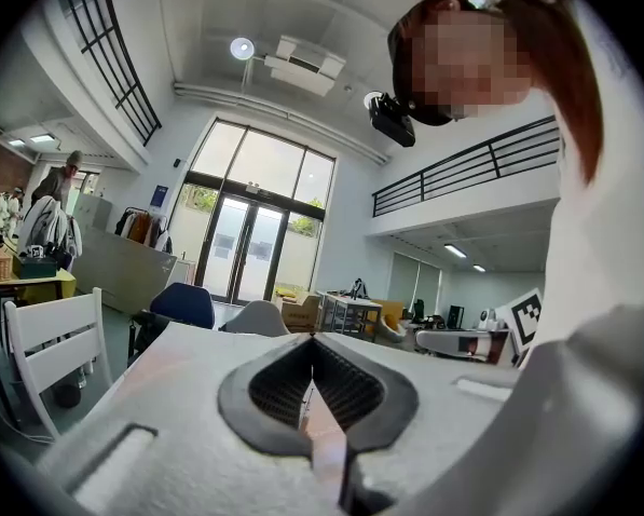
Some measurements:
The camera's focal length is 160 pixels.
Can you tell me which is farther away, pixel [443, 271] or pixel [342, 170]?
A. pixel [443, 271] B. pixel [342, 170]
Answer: A.
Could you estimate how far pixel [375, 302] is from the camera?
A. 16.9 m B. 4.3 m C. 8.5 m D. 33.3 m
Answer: B.
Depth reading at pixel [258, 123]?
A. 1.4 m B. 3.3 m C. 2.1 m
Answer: B.
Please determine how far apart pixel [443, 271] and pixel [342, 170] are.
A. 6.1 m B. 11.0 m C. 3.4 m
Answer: A.
